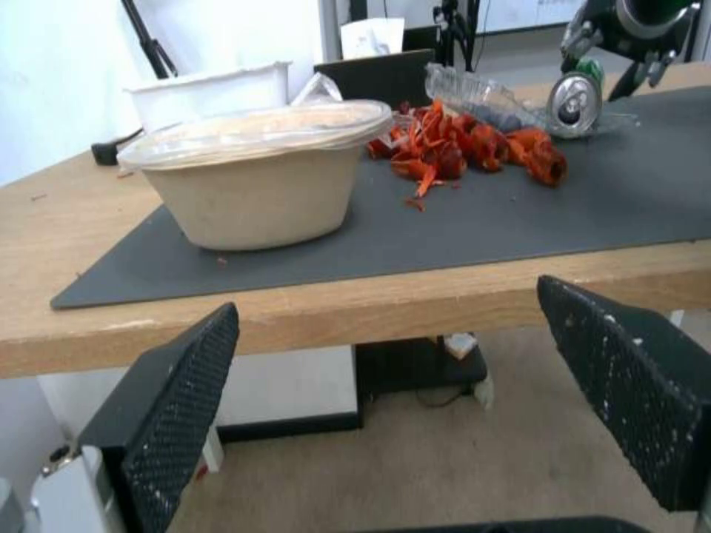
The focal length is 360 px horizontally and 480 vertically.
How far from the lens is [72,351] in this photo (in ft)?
0.754

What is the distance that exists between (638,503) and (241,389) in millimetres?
1105

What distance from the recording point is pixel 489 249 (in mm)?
242

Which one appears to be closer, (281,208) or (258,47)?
(281,208)

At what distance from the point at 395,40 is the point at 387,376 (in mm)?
821

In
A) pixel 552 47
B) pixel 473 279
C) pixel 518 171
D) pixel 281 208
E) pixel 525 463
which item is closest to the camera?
pixel 473 279

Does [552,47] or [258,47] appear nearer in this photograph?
[258,47]

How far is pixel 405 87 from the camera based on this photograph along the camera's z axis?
698 mm

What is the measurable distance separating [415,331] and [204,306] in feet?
0.443

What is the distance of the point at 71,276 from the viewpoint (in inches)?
11.57

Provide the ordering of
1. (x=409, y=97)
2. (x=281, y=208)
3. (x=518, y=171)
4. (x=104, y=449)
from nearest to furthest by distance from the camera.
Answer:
1. (x=104, y=449)
2. (x=281, y=208)
3. (x=518, y=171)
4. (x=409, y=97)

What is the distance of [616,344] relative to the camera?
84 millimetres

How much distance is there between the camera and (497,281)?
21.4cm

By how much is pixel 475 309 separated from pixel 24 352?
0.940 feet

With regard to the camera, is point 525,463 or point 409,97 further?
point 525,463

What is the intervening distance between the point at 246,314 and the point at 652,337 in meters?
0.193

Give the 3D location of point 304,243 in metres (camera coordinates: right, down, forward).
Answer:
(-0.039, -0.016, 0.282)

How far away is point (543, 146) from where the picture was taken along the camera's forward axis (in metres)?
0.327

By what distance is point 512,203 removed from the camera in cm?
29.7

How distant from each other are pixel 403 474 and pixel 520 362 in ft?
1.920

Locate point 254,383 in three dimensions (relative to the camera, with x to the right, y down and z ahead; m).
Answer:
(-0.310, 0.263, 1.113)

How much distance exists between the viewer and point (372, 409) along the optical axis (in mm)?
1221

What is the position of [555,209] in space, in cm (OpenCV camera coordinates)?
(15.6, -3.6, 27.8)
